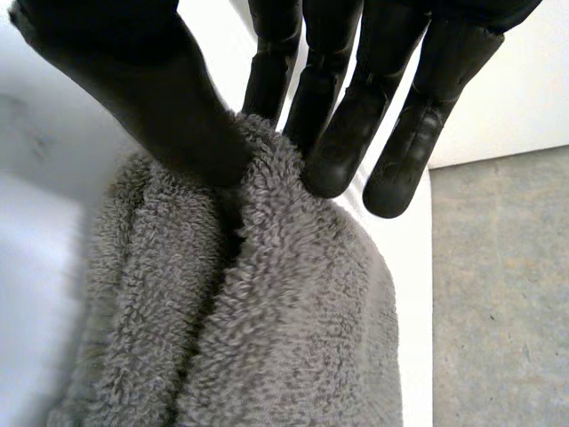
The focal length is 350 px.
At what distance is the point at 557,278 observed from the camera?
59.0 centimetres

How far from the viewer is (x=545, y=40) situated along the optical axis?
527 mm

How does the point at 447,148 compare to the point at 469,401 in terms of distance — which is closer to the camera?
the point at 469,401

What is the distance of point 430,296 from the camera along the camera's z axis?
67.0cm

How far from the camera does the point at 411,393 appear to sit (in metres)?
0.501

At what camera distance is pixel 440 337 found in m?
0.635

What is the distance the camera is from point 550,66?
561mm

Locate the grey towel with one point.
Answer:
[266,338]

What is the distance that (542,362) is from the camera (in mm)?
540

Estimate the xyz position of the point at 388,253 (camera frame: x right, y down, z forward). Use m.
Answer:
(0.151, 0.061, 0.491)

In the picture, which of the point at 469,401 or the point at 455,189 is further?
the point at 455,189

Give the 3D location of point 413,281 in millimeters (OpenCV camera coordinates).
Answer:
(223, 120, 590)

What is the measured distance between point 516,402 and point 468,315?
0.478ft

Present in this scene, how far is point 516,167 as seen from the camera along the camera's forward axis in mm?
738

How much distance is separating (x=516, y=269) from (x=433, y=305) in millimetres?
161

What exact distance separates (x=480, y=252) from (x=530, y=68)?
33.4cm

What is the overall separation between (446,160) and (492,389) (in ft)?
1.549
